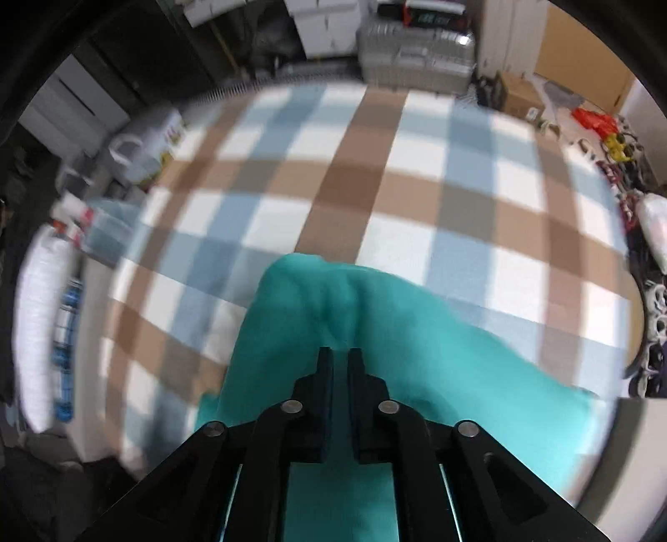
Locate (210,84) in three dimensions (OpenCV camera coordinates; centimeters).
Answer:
(-80.4, -125.7, 108.4)

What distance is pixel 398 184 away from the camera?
0.803ft

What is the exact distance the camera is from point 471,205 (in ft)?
0.742

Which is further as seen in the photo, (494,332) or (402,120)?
(402,120)

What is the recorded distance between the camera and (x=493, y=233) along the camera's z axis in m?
0.215

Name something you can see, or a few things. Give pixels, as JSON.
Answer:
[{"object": "silver suitcase", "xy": [417, 54]}, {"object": "sweater", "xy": [438, 367]}]

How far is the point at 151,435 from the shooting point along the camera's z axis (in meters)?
0.222

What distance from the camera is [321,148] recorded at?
0.274 meters

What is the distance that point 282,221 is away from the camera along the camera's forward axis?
25.7 centimetres

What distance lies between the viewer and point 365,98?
0.288 meters

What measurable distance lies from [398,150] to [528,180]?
0.161m

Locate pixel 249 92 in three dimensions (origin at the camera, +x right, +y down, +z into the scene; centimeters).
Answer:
(-16.1, -34.9, 34.5)

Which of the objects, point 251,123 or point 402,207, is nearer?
point 402,207

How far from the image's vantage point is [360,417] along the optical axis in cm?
7.7

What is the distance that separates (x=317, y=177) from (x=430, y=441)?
26.5cm

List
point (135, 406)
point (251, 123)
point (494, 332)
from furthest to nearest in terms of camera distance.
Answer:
point (251, 123) → point (135, 406) → point (494, 332)

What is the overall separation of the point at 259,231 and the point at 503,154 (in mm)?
302

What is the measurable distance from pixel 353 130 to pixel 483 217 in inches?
7.24
